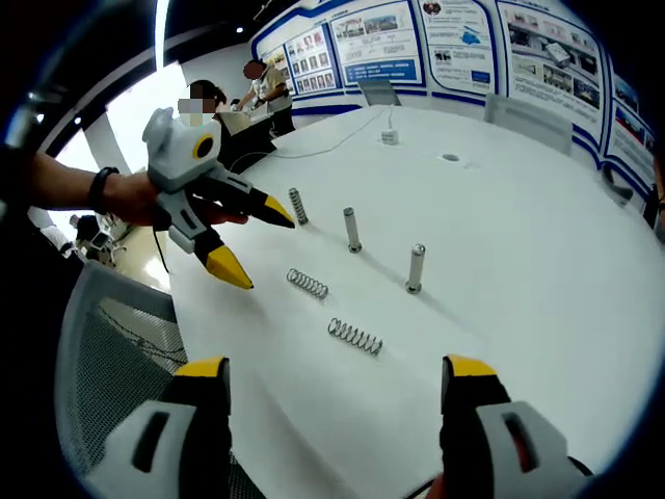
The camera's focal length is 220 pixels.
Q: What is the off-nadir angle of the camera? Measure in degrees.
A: 46
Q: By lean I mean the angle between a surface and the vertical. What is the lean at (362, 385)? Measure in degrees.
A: 90
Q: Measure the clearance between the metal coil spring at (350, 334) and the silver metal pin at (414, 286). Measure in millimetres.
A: 60
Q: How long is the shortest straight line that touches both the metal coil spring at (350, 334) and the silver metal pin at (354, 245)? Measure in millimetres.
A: 93
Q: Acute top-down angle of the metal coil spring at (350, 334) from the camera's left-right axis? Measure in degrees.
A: 33
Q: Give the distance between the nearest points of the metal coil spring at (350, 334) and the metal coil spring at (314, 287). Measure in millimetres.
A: 31
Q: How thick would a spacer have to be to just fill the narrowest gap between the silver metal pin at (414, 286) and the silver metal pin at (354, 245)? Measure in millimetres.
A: 75
